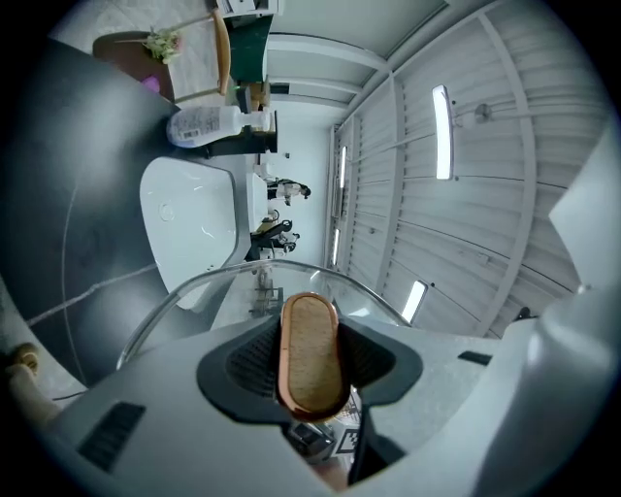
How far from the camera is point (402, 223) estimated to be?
2.33 meters

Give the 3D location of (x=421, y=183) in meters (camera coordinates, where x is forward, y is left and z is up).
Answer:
(1.810, -1.749, 0.959)

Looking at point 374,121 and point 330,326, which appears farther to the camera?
point 374,121

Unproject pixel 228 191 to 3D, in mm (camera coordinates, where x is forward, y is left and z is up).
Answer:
(515, 311, 215)

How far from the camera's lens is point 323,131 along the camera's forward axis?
4.42 meters

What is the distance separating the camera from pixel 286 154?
4.53 meters

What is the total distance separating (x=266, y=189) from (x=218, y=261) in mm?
2735

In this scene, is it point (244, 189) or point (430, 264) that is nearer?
point (244, 189)

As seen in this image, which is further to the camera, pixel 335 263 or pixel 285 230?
pixel 335 263

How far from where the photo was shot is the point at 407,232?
222.4 centimetres

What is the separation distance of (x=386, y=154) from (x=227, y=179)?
3235 millimetres

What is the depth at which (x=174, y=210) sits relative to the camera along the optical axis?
21.9 centimetres

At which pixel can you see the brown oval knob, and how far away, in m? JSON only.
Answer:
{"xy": [311, 350], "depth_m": 0.077}

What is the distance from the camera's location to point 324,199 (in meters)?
5.07

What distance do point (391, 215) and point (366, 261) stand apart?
63.10 inches

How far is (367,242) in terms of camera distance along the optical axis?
356.4 centimetres

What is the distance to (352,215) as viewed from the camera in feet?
13.54

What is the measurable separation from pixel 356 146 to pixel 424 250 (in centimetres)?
331.8
